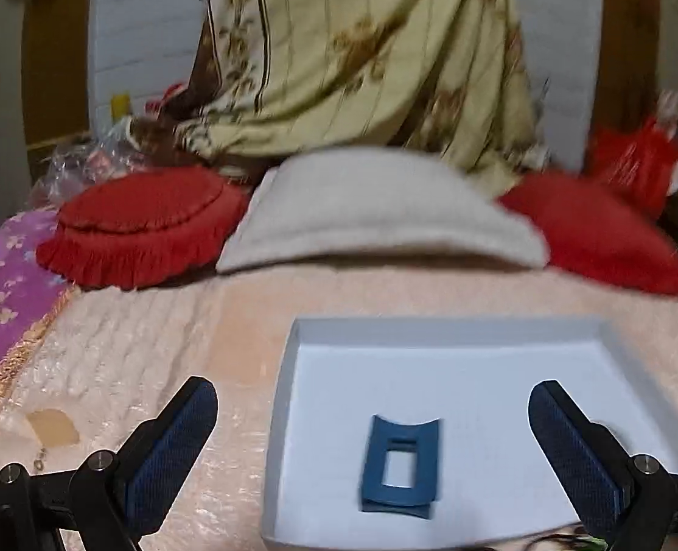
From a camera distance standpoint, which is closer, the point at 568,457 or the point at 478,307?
the point at 568,457

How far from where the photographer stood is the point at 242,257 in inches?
17.68

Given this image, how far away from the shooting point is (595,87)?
101.8cm

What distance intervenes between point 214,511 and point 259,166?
763 millimetres

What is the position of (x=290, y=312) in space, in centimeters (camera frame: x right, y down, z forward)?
(-5.2, 3.9, 39.0)

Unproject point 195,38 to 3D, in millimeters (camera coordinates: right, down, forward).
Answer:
(-457, -726, 929)

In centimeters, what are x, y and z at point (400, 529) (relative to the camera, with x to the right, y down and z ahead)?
(3.5, 15.7, 19.1)

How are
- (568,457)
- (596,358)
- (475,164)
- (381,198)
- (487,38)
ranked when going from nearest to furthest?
1. (568,457)
2. (596,358)
3. (381,198)
4. (487,38)
5. (475,164)

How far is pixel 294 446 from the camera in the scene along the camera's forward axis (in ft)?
0.822

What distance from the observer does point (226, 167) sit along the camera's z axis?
2.743 ft

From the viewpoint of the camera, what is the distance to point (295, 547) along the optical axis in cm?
16.3

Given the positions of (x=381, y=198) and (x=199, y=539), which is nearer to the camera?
(x=199, y=539)

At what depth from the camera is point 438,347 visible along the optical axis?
345 millimetres

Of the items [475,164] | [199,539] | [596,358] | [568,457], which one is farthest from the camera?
[475,164]

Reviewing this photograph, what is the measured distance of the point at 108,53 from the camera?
90.4cm

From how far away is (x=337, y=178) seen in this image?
501 millimetres

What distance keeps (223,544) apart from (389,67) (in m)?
0.979

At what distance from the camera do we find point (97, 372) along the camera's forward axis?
300mm

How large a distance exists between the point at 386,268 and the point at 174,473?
42.2cm

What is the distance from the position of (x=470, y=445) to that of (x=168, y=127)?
994 millimetres

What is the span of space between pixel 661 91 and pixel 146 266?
5.371ft

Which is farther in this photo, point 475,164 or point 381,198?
point 475,164

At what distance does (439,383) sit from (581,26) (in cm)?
138.7
